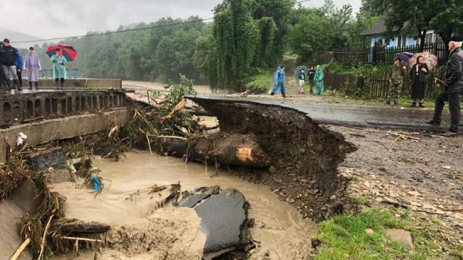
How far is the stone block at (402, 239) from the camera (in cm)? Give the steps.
Edge pixels: (386, 230), (413, 245)
Actual size ≈ 34.5 cm
Size in pixels = √((413 - 386)² + (245 - 230)²) = 31 px
Focal length ≈ 390 px
Depth = focal length × actual size / size in pixels = 390 × 34.5 / 31 = 434.0 cm
